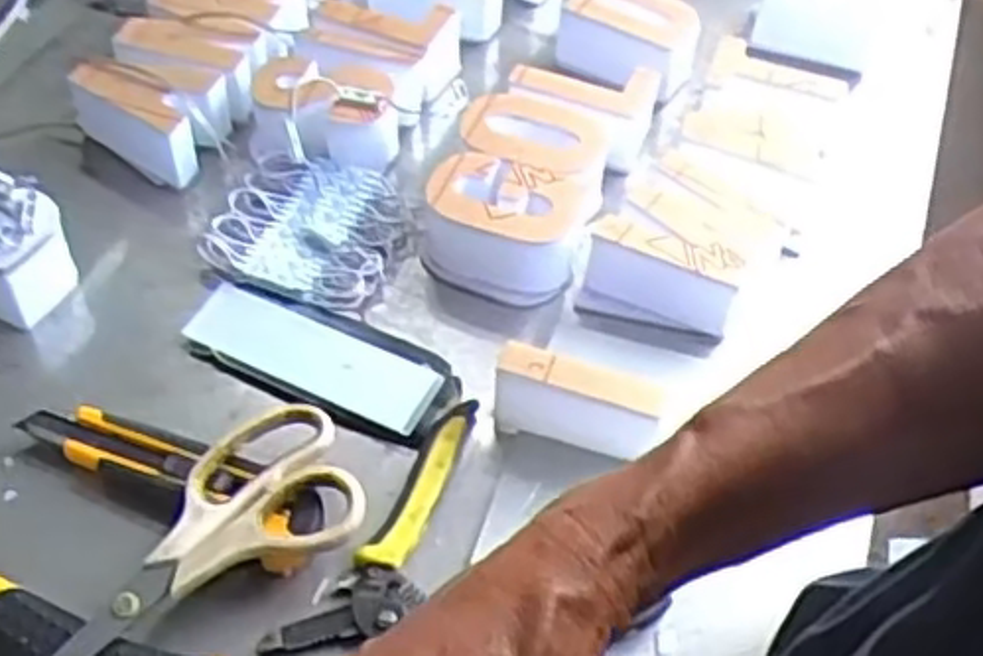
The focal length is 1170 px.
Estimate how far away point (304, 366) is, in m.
0.594
